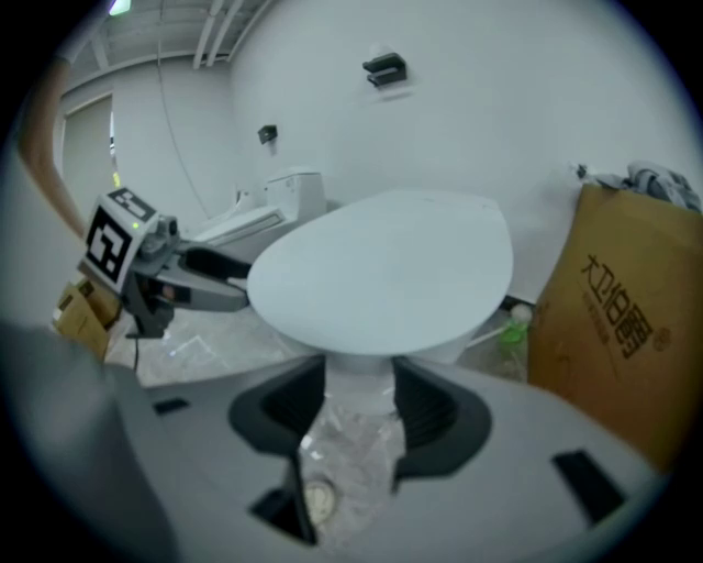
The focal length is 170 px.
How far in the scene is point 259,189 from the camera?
172.3 cm

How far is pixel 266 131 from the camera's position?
105.8 centimetres

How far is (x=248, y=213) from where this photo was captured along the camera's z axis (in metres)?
0.822

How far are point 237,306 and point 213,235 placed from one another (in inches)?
27.26

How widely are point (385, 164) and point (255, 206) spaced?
1.408 m

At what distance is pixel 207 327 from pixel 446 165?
1.463 metres

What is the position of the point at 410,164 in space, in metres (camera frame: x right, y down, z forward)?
(0.263, -0.527, 0.674)

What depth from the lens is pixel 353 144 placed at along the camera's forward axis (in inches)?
31.05

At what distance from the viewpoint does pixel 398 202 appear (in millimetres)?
408

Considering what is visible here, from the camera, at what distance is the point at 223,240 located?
602 millimetres

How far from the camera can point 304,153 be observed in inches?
40.51

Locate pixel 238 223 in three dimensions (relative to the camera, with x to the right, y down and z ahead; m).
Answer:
(-0.537, -0.243, 0.660)

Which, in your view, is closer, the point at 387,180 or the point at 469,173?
the point at 469,173

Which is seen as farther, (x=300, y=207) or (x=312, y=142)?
(x=312, y=142)

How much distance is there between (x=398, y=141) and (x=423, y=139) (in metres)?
0.125

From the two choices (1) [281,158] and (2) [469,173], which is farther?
(1) [281,158]

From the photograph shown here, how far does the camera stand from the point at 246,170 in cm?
174.1

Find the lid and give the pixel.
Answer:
(385, 275)
